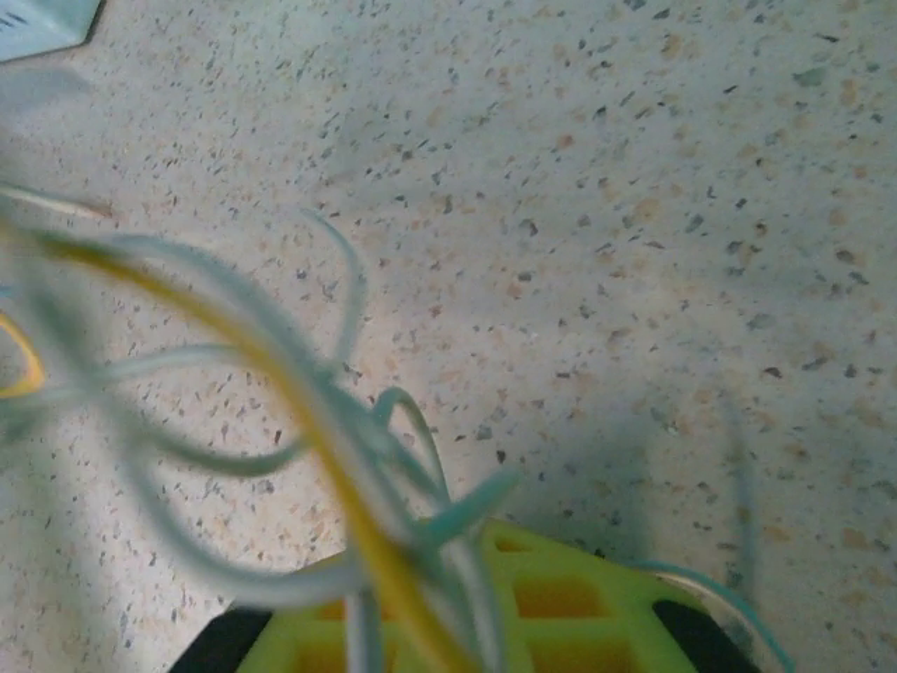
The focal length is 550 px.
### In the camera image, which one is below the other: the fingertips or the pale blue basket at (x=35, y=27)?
The fingertips appear below the pale blue basket at (x=35, y=27) in the camera image.

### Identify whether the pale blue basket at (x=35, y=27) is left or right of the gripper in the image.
The pale blue basket? left.

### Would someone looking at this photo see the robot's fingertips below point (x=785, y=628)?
No.

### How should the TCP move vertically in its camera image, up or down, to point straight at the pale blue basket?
Up, in the camera frame.

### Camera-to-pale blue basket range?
25.6 centimetres from the camera.

